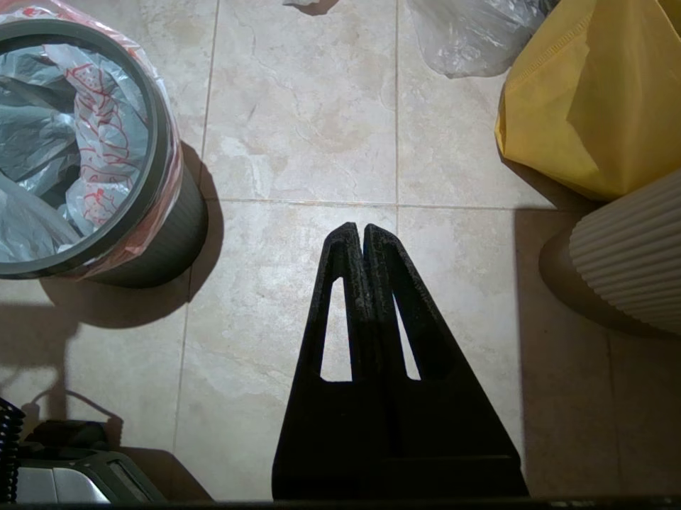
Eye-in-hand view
Input: distance from camera to the labelled grey housing seen at (34, 485), in m? Number only.
Output: 0.375
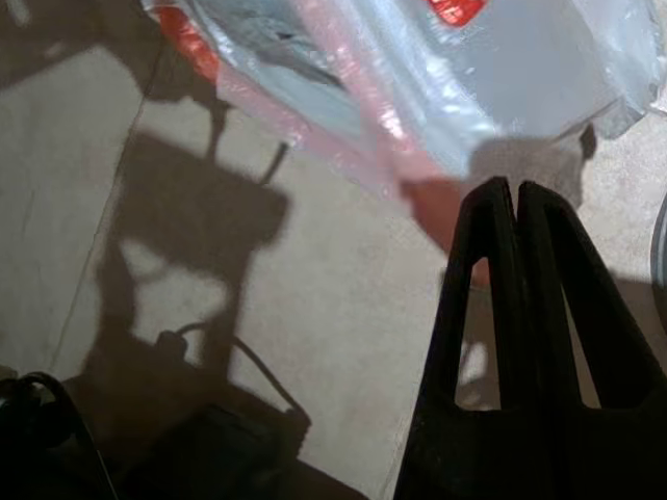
Input: distance from camera to the spot at (156, 370), in m? Number only.
Output: 0.605
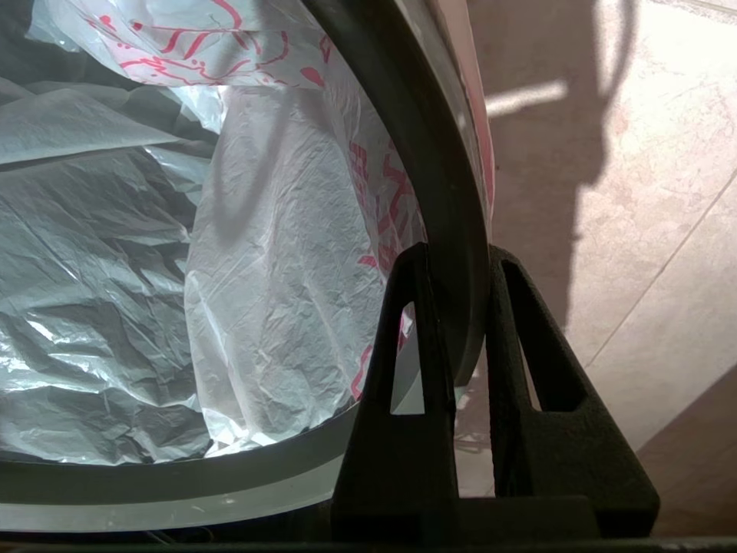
Input: distance from camera to the spot at (219, 330), in m? Number only.
Output: 0.199
